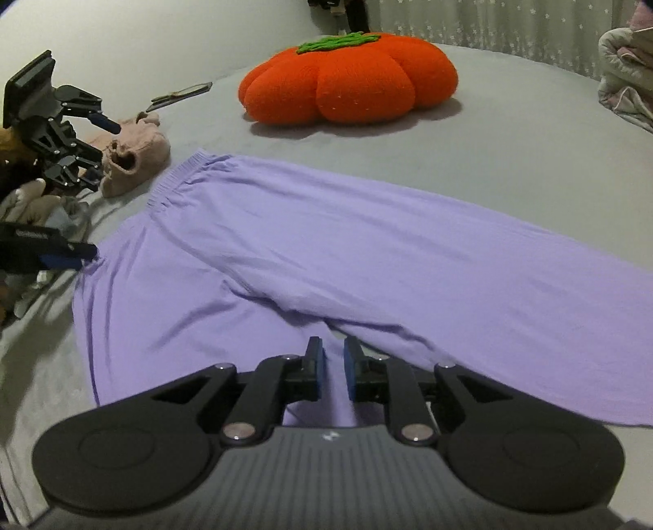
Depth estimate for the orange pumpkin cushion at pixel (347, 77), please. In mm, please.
Looks like 334 millimeters.
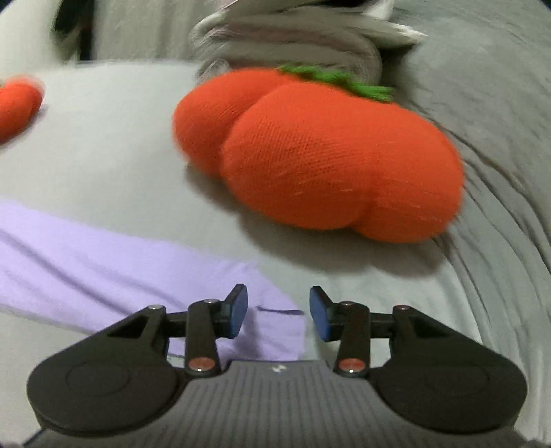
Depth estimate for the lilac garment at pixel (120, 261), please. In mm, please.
Looks like 186 millimeters.
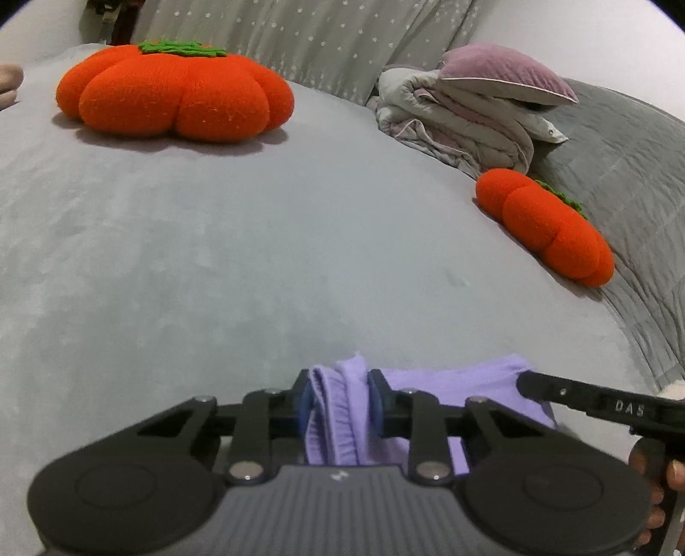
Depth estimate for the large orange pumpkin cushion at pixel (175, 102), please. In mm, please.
Looks like 265 millimeters.
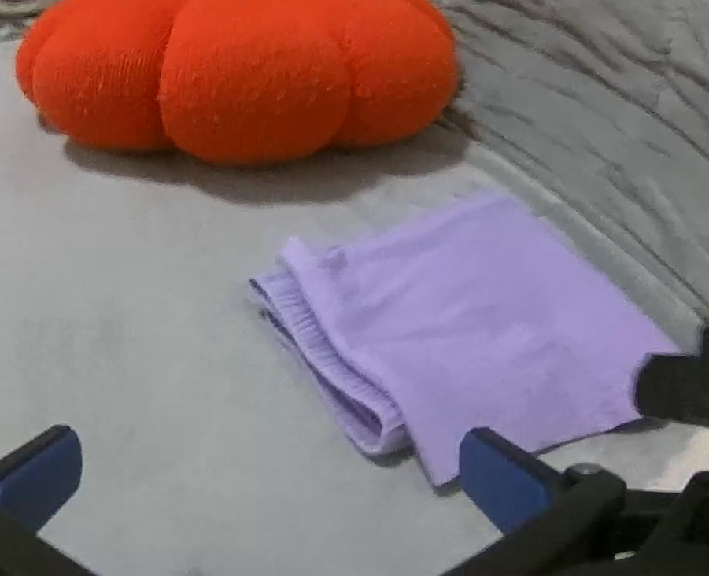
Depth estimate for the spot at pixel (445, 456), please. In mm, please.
Looks like 236 millimeters.
